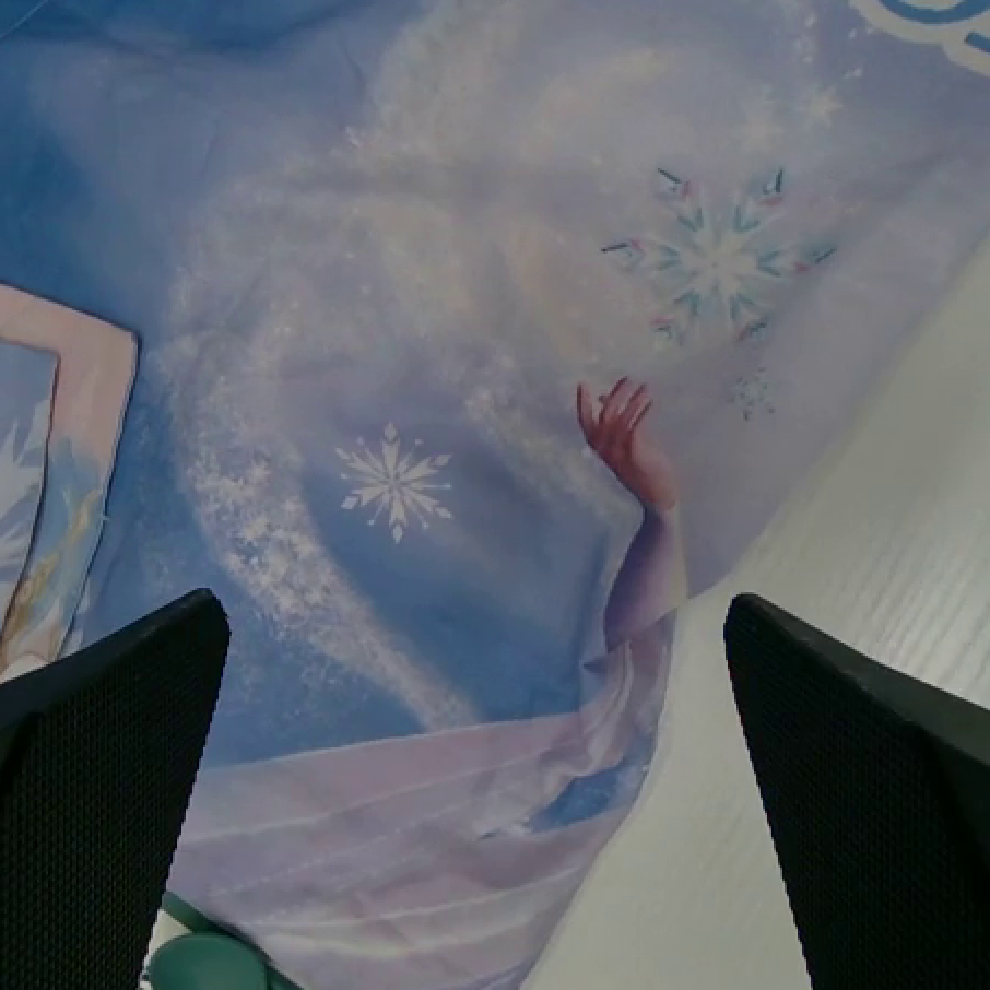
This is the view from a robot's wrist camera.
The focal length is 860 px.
The teal spoon, left or right of the fingertips, and how much?
Answer: 10.5 centimeters to the left.
With 7 centimeters more along my pointing direction, would I still be short of the cloth at (510, 278)?
Answer: Yes.
In the photo, does the cloth at (510, 278) appear to the left of the hand?
Answer: No.
